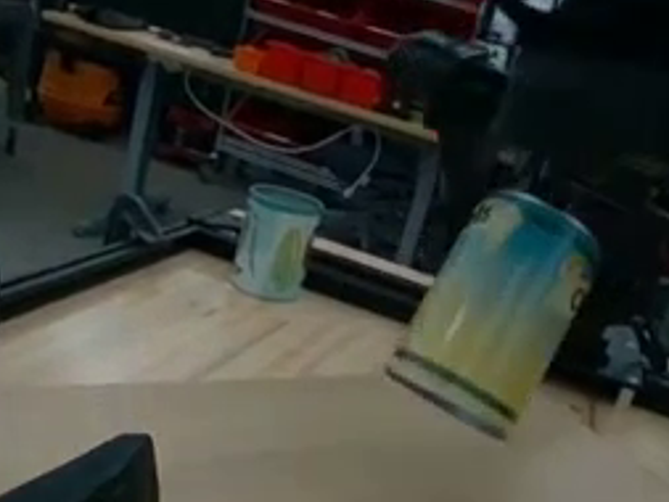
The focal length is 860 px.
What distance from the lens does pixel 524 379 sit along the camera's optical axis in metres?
0.371

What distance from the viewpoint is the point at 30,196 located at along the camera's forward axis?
3798 mm

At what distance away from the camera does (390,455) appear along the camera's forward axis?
433mm

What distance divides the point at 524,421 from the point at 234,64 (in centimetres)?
316.0

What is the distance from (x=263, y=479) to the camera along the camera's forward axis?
1.252 ft

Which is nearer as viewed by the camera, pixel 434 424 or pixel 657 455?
pixel 434 424

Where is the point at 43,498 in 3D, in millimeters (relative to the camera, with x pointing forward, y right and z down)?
(83, -28, 24)

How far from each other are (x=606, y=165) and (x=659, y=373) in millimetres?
491

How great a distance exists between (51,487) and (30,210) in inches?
148.35

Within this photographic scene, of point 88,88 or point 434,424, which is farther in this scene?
point 88,88

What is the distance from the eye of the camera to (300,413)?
45.2 centimetres

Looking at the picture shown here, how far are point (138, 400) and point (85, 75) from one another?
485.4 centimetres

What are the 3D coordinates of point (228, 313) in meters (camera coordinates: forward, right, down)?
(0.707, -0.086, 0.052)

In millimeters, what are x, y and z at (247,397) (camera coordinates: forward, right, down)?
(455, -46, 79)

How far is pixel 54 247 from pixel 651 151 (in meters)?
3.221

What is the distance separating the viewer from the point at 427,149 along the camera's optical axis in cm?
347.1

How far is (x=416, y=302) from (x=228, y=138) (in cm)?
337.8

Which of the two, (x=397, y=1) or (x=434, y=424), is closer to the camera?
(x=434, y=424)

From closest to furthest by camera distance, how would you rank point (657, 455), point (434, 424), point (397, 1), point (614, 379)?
point (434, 424)
point (657, 455)
point (614, 379)
point (397, 1)

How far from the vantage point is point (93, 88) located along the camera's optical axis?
5001mm

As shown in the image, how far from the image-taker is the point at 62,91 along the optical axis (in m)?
4.981

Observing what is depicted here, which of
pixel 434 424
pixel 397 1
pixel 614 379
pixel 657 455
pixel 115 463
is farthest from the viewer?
pixel 397 1

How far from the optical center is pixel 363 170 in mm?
3821
